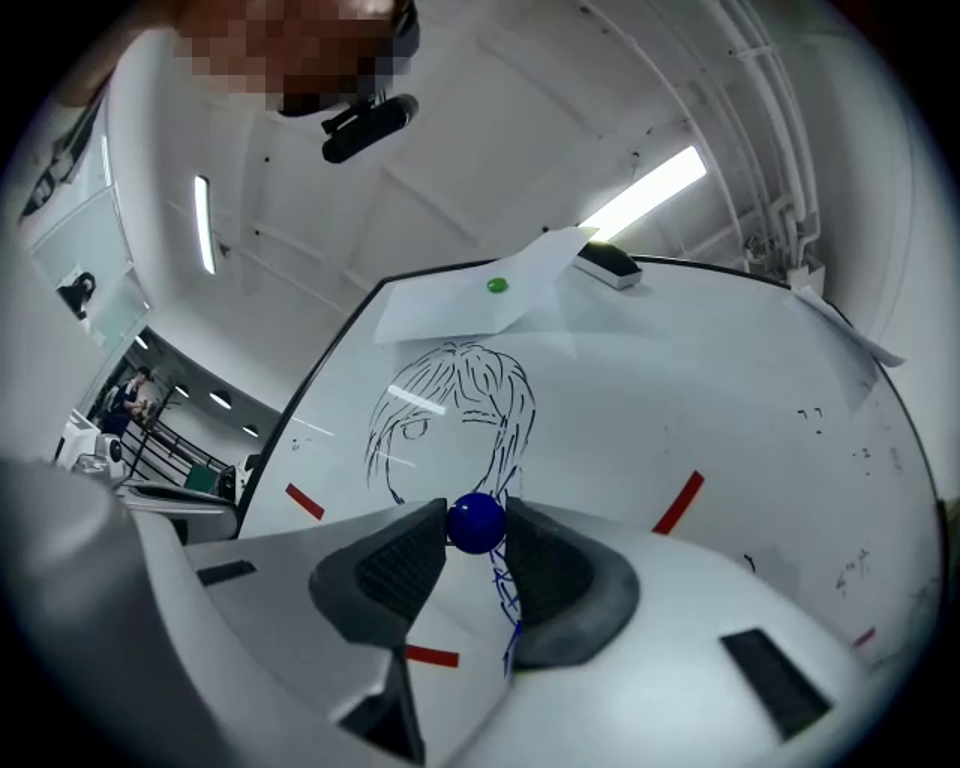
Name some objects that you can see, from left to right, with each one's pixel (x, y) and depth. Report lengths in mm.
- white paper sheet: [455, 302], 306 mm
- whiteboard eraser: [606, 263], 274 mm

